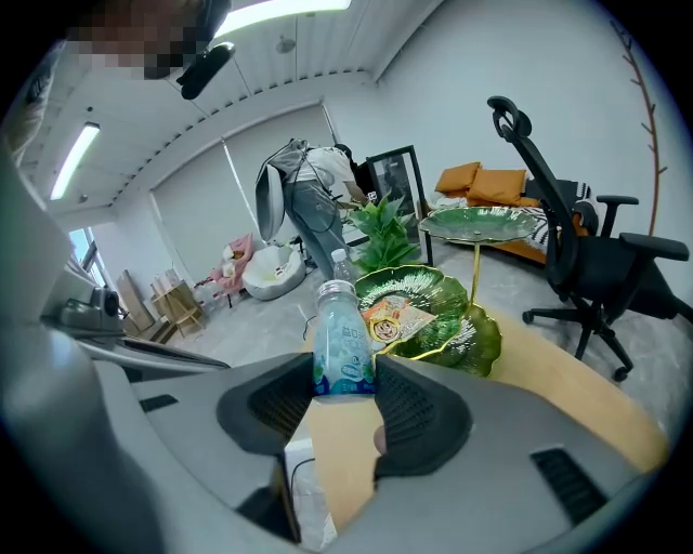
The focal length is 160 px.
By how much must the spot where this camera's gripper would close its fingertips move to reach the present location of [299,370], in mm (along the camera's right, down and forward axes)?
(-18, 0, -26)

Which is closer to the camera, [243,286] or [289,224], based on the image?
[243,286]

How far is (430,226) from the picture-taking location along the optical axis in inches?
9.16

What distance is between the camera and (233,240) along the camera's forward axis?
2.543 m

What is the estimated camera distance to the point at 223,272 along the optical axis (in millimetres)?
2076

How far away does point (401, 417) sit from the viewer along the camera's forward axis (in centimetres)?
6.5

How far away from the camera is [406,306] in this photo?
0.200m

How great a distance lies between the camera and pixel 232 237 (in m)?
2.522

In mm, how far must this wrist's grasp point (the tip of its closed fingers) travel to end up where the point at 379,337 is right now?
92

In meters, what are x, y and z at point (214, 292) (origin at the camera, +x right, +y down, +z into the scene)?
(-2.308, 0.327, 2.450)

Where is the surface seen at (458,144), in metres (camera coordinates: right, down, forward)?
(1.341, -1.533, 1.380)

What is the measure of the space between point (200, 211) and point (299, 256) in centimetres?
208.5

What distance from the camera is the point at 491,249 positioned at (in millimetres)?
1301

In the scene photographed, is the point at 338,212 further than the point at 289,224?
No

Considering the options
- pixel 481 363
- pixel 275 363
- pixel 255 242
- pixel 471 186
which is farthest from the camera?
pixel 255 242

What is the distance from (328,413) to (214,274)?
2775mm

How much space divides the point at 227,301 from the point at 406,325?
3.145 m

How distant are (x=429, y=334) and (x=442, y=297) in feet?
0.252

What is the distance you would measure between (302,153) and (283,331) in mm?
1399

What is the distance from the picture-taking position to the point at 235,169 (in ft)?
7.008

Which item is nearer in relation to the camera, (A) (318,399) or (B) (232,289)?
(A) (318,399)

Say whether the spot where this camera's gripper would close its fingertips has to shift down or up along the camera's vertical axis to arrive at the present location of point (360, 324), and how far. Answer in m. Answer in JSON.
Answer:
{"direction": "up", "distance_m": 0.020}

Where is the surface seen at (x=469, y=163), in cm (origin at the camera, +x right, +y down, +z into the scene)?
(140.2, -124.5, 135.8)

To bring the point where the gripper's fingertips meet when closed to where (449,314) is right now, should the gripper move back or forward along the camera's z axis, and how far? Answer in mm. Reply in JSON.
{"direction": "forward", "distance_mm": 79}

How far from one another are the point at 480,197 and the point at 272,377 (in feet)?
6.497

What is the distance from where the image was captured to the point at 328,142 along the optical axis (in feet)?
7.518

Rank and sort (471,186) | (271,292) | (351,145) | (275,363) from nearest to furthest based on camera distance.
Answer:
(275,363) → (471,186) → (271,292) → (351,145)
